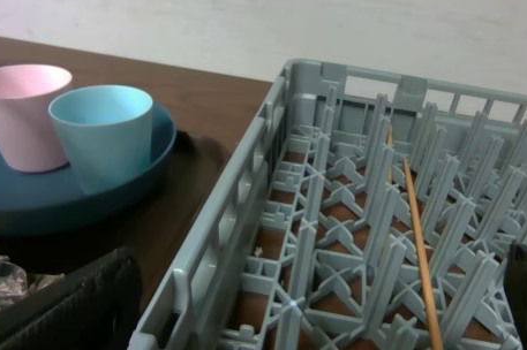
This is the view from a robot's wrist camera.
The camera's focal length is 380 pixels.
Q: A vertical line starts at the photo's centre and slides sideways. To reach a side edge without ever crossing the light blue cup, which way should it slide, right or left?
A) left
B) right
A: B
Q: Hooking the plate at column 24, row 195 and towing it leftward across the picture would take it which way, away from the centre or toward the centre?
A) away from the centre
B) toward the centre
A: A
Q: Panning which way, left or right, would be sensible if you want the light blue cup centred in the shot?
A) left
B) right
A: A
